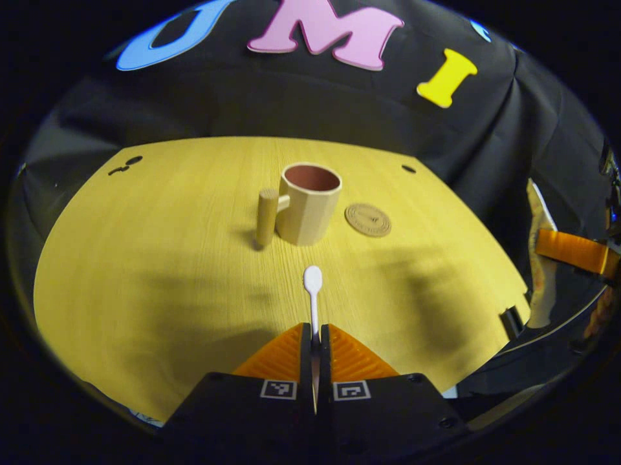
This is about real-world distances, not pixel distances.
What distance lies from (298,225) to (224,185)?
199 millimetres

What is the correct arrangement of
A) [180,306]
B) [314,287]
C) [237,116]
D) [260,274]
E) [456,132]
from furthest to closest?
[456,132]
[237,116]
[260,274]
[180,306]
[314,287]

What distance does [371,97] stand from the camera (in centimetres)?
45.8

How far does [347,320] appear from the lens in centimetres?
21.4

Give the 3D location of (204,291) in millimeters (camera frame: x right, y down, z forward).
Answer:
(-122, 75, 205)

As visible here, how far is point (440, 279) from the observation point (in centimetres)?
28.8

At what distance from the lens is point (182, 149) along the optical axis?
0.44 metres

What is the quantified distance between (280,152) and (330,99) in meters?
0.23

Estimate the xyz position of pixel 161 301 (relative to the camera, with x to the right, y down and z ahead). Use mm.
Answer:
(-172, 88, 179)

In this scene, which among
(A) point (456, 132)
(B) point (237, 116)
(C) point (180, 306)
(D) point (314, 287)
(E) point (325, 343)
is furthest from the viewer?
(A) point (456, 132)

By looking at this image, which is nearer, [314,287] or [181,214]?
[314,287]

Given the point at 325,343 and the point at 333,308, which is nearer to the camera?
the point at 325,343

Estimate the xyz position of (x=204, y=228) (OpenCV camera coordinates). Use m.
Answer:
(-0.153, -0.008, 0.273)

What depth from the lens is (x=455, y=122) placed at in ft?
1.73

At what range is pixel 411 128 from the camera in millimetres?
564

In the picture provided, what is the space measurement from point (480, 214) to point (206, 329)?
41.94 inches

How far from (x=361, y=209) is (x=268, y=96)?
1.373 ft

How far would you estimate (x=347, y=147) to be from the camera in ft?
1.99

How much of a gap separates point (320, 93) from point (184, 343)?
64.3 cm

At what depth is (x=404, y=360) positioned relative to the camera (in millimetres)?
180

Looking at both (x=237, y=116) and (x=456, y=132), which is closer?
(x=237, y=116)

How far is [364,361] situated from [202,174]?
43.2 cm

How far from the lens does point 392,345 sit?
195 millimetres
